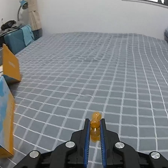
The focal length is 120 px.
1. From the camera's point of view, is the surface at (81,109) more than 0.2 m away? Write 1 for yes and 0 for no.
1
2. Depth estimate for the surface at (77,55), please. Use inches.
Close to 30.1 in.
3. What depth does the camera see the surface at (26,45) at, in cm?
Its depth is about 115.7 cm.
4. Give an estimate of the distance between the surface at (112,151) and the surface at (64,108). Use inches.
11.5 in or so.
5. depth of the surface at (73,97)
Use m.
About 0.390 m from the camera.
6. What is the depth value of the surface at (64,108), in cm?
About 34.7 cm.
